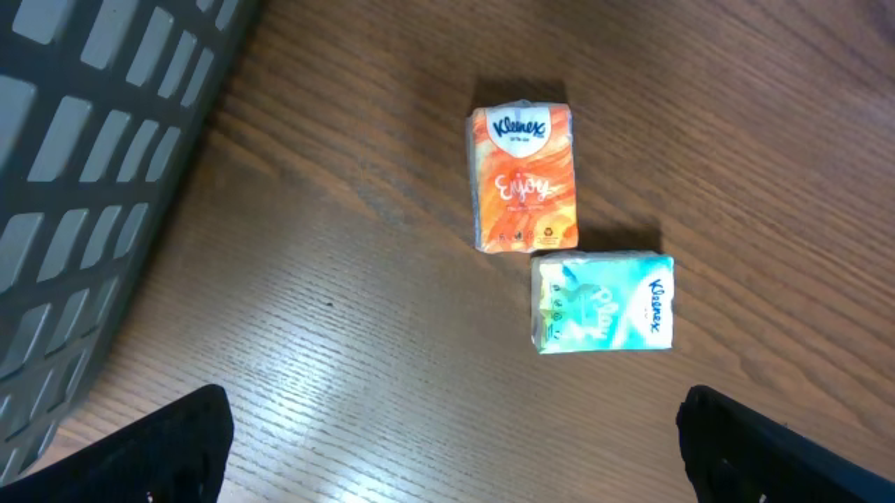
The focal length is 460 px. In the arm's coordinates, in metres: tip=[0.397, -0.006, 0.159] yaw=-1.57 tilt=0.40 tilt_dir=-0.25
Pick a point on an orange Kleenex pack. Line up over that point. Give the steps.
Orange Kleenex pack: at (520, 132)
Where the gripper would land: (418, 291)
Error right in the image ≈ 0.050 m
Error up in the image ≈ 0.086 m
Image right, in the arm's axes = (cos(yaw), sin(yaw)) = (cos(-1.57), sin(-1.57)) = (0.001, -1.000)
Image up, in the arm's axes = (-sin(yaw), cos(yaw)) = (1.000, 0.001)
Move = error right × image right + error up × image up = 0.050 × (0.001, -1.000) + 0.086 × (1.000, 0.001) = (0.086, -0.050) m
Goal = tip + move = (0.397, -0.006) + (0.086, -0.050) = (0.483, -0.056) m
Length of the move = √(0.086² + (-0.050)²) = 0.099 m
Lined up to begin with (within 0.02 m)? 0.099 ≥ 0.02, so no
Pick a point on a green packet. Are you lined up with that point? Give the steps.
Green packet: at (602, 292)
Where the gripper would land: (418, 291)
Error right in the image ≈ 0.095 m
Error up in the image ≈ 0.005 m
Image right, in the arm's axes = (cos(yaw), sin(yaw)) = (cos(-1.57), sin(-1.57)) = (0.001, -1.000)
Image up, in the arm's axes = (-sin(yaw), cos(yaw)) = (1.000, 0.001)
Move = error right × image right + error up × image up = 0.095 × (0.001, -1.000) + 0.005 × (1.000, 0.001) = (0.005, -0.095) m
Goal = tip + move = (0.397, -0.006) + (0.005, -0.095) = (0.402, -0.101) m
Length of the move = √(0.005² + (-0.095)²) = 0.095 m
Lined up (within 0.02 m)? 0.095 ≥ 0.02, so no
